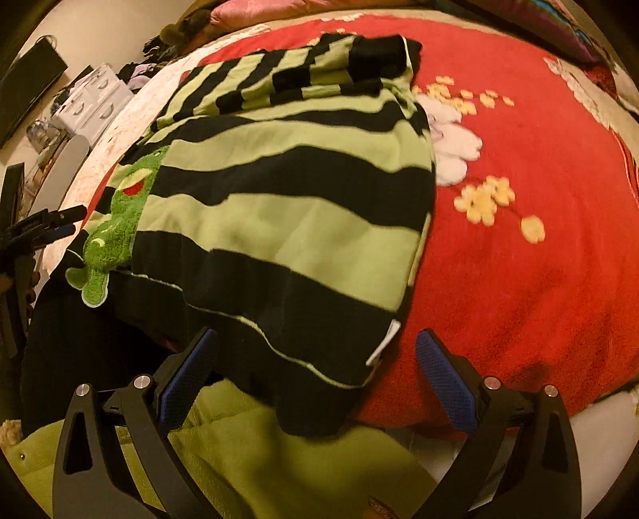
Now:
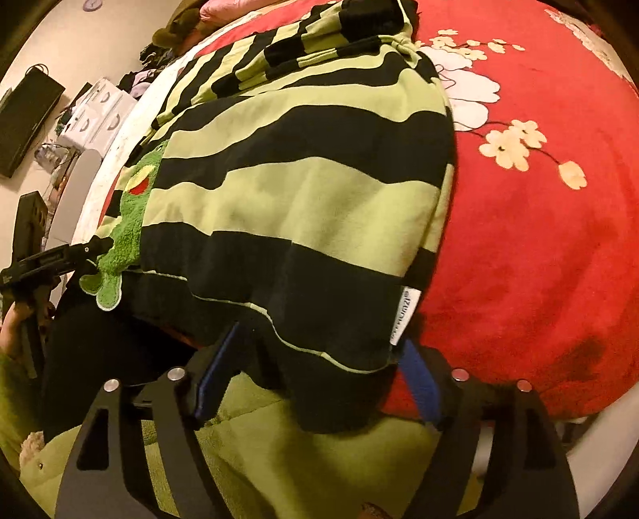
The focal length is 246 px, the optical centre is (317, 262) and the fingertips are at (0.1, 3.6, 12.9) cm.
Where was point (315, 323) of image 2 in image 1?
[308, 341]
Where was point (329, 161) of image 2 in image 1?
[326, 201]
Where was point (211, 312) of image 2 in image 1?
[201, 322]
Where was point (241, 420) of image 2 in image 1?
[222, 423]
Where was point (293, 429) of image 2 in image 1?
[273, 433]
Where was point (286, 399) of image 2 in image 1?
[267, 405]
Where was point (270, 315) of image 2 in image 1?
[262, 330]
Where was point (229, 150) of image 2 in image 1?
[230, 171]
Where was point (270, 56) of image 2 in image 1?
[277, 82]
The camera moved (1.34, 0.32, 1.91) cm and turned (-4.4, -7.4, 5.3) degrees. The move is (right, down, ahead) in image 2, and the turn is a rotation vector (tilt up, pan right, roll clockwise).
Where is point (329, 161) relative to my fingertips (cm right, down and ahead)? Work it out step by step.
Same point in image 1: (326, 201)
Lens distortion: small
Without the rotation = (326, 201) rotated by (4.4, 7.4, -5.3) degrees = (352, 178)
Parallax in x = 352 - 329 = 23 px
Pixels from centre = 352 - 317 = 35 px
Depth = (focal length × move right - pixels from centre × move ahead) / parallax = (246 × 1.34 - 35 × 1.91) / 23 = (329.64 - 66.85) / 23 = 262.79 / 23 = 11.4 cm
Right of the camera ≈ 0.6 cm
Down from the camera ≈ -5.0 cm
Offset = (right, down, depth) - fingertips = (0.6, -5.0, 11.4) - (0.1, 3.6, 12.9) = (0.5, -8.6, -1.5) cm
Would the fingertips close on that exact spot? no
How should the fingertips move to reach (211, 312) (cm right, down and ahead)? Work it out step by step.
Same point in image 1: (201, 322)
Lens distortion: significant, but it mostly cancels in the depth
Without the rotation = (201, 322) rotated by (4.4, 7.4, -5.3) degrees = (244, 308)
Parallax in x = 244 - 211 = 33 px
Pixels from centre = 244 - 317 = -73 px
Depth = (focal length × move right - pixels from centre × move ahead) / parallax = (246 × 1.34 - (-73) × 1.91) / 33 = (329.64 - (-139.43)) / 33 = 469.07 / 33 = 14.2 cm
Right of the camera ≈ -6.7 cm
Down from the camera ≈ 3.2 cm
Offset = (right, down, depth) - fingertips = (-6.7, 3.2, 14.2) - (0.1, 3.6, 12.9) = (-6.8, -0.4, 1.3) cm
Would the fingertips close on that exact spot? no
